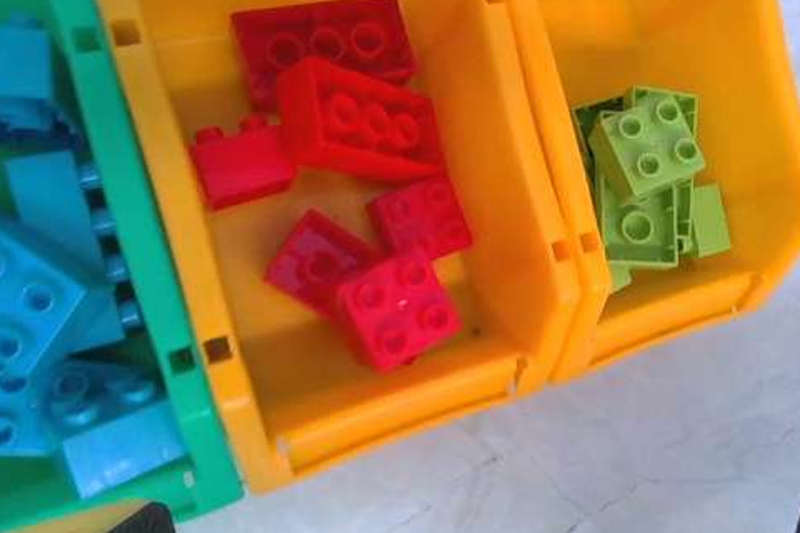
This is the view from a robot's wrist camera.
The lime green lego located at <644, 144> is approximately 1.5 in in width.
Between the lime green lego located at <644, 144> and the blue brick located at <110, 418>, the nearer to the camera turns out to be the blue brick.
